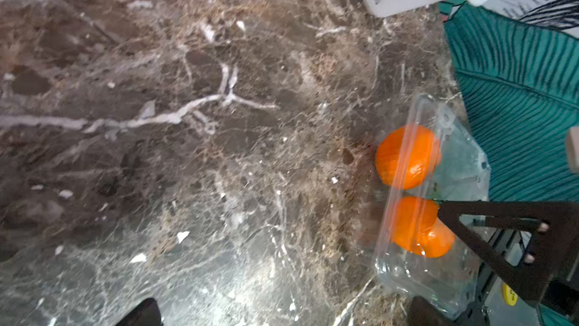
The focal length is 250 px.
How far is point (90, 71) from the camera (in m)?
0.15
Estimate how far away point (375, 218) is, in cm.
28.3
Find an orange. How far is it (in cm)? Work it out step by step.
Location: (427, 238)
Endpoints: (420, 254), (430, 200)
Size in pixels = sqrt((430 - 420)^2 + (254 - 200)^2) = 55 px
Real size ≈ 4.7 cm
Depth = focal length * real size / size in pixels = 250 * 4.7 / 55 = 21.4 cm
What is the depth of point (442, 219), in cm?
20.9
